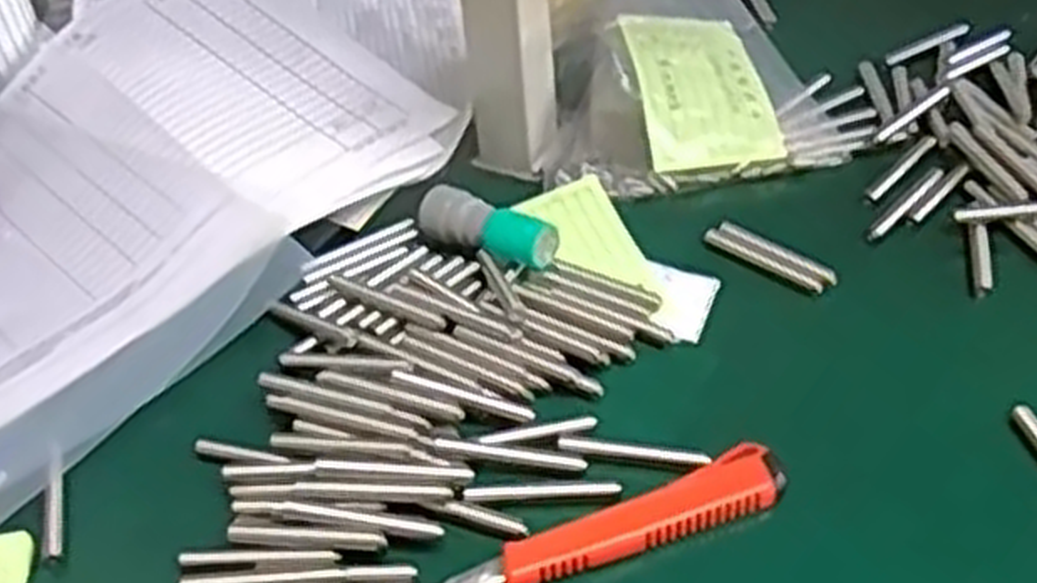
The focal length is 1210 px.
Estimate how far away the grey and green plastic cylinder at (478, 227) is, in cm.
54.2
